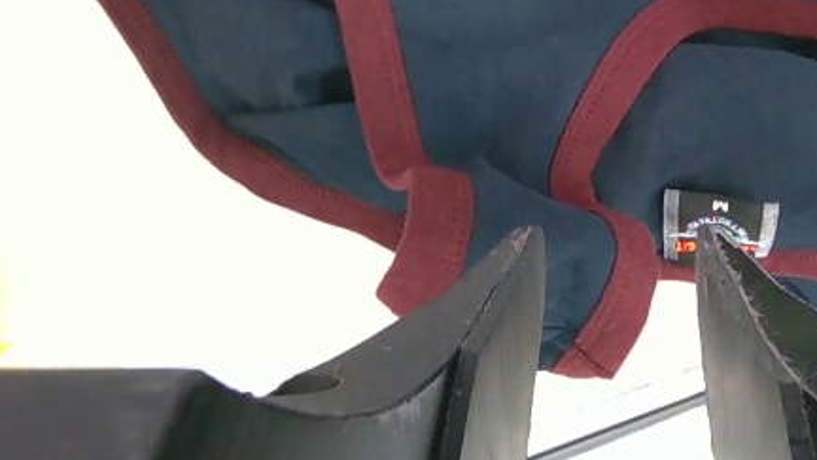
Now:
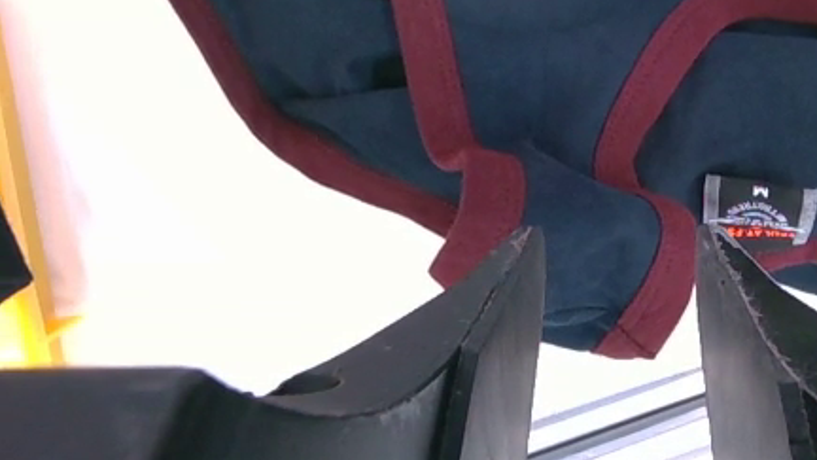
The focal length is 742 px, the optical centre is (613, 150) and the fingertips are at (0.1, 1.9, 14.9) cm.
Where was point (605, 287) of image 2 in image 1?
[561, 306]
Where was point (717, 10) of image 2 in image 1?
[677, 20]
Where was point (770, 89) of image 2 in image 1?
[730, 102]
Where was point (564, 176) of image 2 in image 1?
[516, 194]
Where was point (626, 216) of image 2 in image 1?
[581, 234]
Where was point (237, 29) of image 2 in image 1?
[178, 41]
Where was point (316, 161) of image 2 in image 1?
[263, 177]
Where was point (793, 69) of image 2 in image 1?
[753, 80]
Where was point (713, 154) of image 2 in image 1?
[672, 168]
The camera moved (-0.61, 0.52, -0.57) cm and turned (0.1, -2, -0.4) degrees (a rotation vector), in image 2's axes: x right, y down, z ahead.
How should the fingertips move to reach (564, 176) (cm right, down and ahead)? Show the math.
In image 1: (516, 194)
Lens distortion: small
Corrected for the turn = (516, 194) rotated by (-0.1, 2, 0.4) degrees = (542, 195)
Shift in x = 542 - 564 = -22 px
Pixels from centre = 542 - 613 = -71 px
Depth = (focal length * move right - pixels from centre * move ahead) / shift = (742 * (-0.61) - (-71) * (-0.57)) / (-22) = (-452.62 - 40.47) / (-22) = -493.09 / (-22) = 22.4 cm
Right of the camera = (x - centre x) * depth / focal length = (564 - 613) * 22.4 / 742 = -1.5 cm
Down from the camera = (y - centre y) * depth / focal length = (176 - 150) * 22.4 / 742 = 0.8 cm
From the fingertips = (right, down, depth) - fingertips = (-1.5, 0.8, 22.4) - (0.1, 1.9, 14.9) = (-1.6, -1.1, 7.5) cm
Between the fingers? no
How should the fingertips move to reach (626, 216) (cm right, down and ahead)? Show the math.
In image 1: (581, 234)
Lens distortion: small
Corrected for the turn = (581, 234) rotated by (-0.1, 2, 0.4) degrees = (606, 235)
Shift in x = 606 - 626 = -20 px
Pixels from centre = 606 - 613 = -7 px
Depth = (focal length * move right - pixels from centre * move ahead) / shift = (742 * (-0.61) - (-7) * (-0.57)) / (-20) = (-452.62 - 3.99) / (-20) = -456.61 / (-20) = 22.8 cm
Right of the camera = (x - centre x) * depth / focal length = (626 - 613) * 22.8 / 742 = 0.4 cm
Down from the camera = (y - centre y) * depth / focal length = (216 - 150) * 22.8 / 742 = 2.0 cm
From the fingertips = (right, down, depth) - fingertips = (0.4, 2.0, 22.8) - (0.1, 1.9, 14.9) = (0.3, 0.1, 7.9) cm
Between the fingers? no
